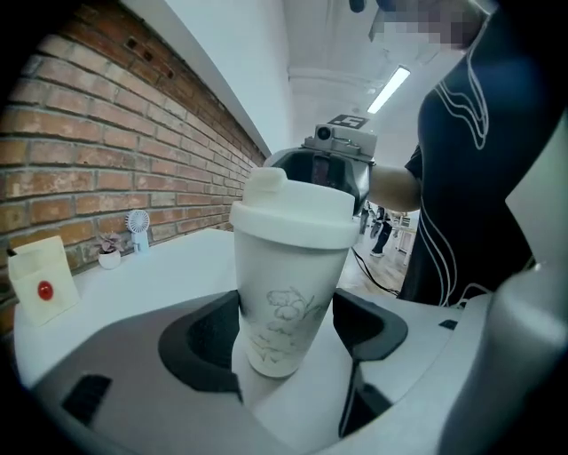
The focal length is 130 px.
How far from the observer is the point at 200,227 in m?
0.613

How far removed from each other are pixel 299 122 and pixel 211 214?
3403 millimetres

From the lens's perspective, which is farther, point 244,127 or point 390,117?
point 390,117

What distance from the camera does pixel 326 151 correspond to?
16.8 centimetres

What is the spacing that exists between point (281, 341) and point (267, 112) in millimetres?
1327

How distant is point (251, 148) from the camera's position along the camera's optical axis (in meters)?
1.095

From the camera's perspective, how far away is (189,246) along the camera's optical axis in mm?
415

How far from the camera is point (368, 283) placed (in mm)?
1628

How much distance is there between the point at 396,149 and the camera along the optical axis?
260.6 centimetres

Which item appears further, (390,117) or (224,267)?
(390,117)

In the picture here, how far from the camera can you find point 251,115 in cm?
66.4

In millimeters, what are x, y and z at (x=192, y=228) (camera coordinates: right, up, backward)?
(-434, -15, -555)

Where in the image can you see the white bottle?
(286, 285)

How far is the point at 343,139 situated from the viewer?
0.158m

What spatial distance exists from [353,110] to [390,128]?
106.6cm

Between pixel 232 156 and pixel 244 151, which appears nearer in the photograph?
pixel 232 156

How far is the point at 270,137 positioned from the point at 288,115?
51.17 inches

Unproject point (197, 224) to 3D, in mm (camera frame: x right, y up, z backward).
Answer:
(-431, 6, -592)
